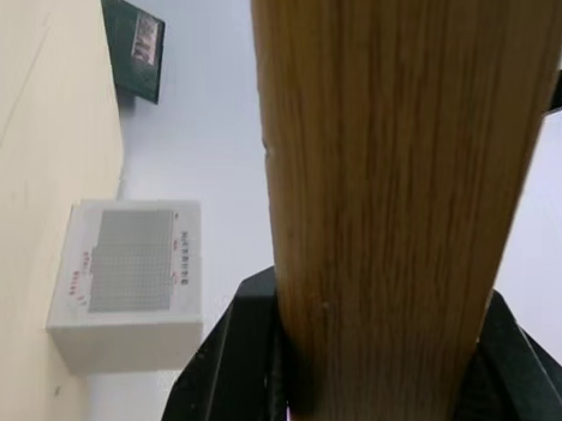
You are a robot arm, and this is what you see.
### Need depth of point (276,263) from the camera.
The depth is 6.5 centimetres.

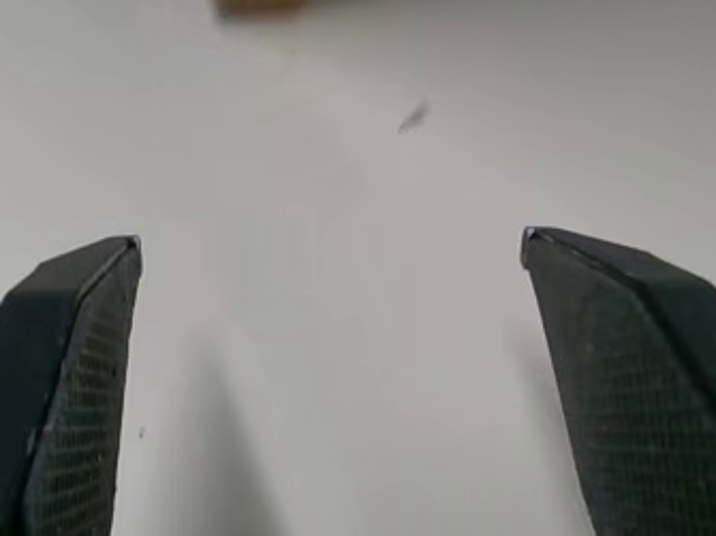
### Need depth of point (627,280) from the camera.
The depth is 8.3 centimetres.

